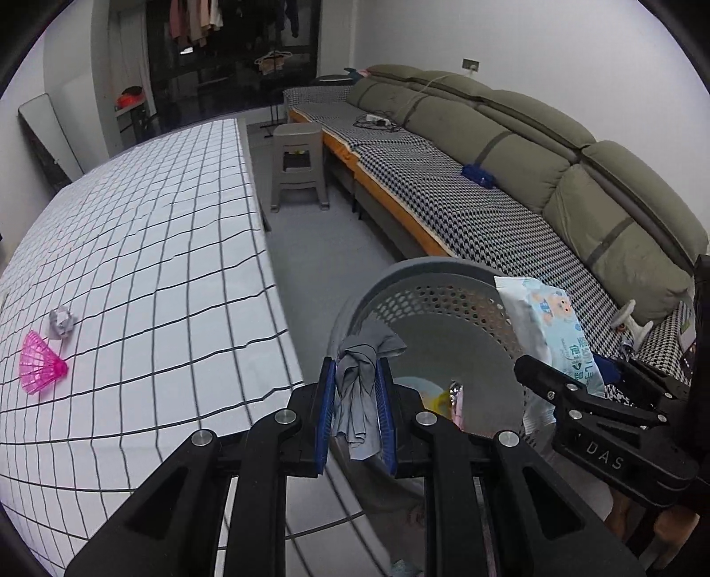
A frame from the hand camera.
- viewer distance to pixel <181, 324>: 8.0 in
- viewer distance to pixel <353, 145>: 50.2 in
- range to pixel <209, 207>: 12.7 in
